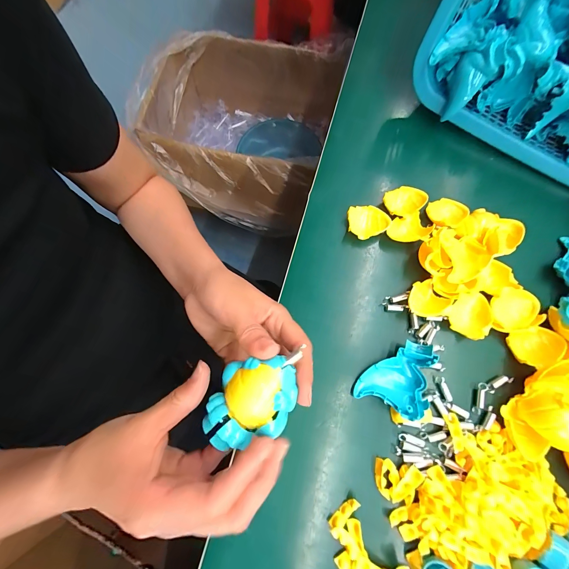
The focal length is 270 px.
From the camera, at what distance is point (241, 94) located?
1073mm

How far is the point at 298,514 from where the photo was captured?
215 millimetres

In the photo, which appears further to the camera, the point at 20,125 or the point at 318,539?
the point at 318,539

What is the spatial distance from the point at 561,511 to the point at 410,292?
0.214m

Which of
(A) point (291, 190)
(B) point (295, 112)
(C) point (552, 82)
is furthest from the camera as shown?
(B) point (295, 112)

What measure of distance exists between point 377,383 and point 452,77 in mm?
360

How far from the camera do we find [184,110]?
967mm

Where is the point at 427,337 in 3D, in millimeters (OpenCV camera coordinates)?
(142, 52, 263)

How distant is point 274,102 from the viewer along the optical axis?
3.406ft

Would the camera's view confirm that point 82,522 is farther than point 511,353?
Yes

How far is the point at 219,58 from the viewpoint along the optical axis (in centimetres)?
94.8

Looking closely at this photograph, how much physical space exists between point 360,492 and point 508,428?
0.142 meters

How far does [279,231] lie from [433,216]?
600 millimetres

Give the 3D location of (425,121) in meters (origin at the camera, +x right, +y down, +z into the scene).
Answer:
(0.191, -0.220, 0.359)

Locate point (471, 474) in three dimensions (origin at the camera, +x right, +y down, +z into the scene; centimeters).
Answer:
(15.4, 15.7, 21.9)

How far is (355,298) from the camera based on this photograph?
27.6 cm

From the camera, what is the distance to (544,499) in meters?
0.214

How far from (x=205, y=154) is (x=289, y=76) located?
18.21 inches

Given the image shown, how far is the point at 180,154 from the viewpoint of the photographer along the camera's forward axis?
0.721m

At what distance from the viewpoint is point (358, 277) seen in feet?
0.925

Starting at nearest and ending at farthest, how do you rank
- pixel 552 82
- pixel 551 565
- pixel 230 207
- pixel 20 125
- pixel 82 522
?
pixel 20 125
pixel 551 565
pixel 552 82
pixel 82 522
pixel 230 207

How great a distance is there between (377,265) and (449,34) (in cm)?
27.5

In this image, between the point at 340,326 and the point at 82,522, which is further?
the point at 82,522
